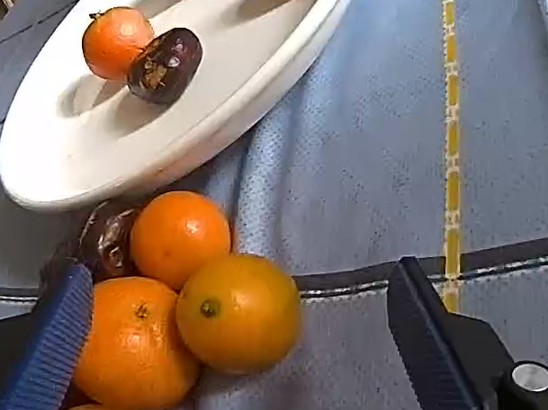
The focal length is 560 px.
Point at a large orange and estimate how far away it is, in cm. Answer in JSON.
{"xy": [181, 229], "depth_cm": 18.4}
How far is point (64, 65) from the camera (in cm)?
37.8
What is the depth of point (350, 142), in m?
0.20
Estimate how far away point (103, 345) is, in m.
0.16
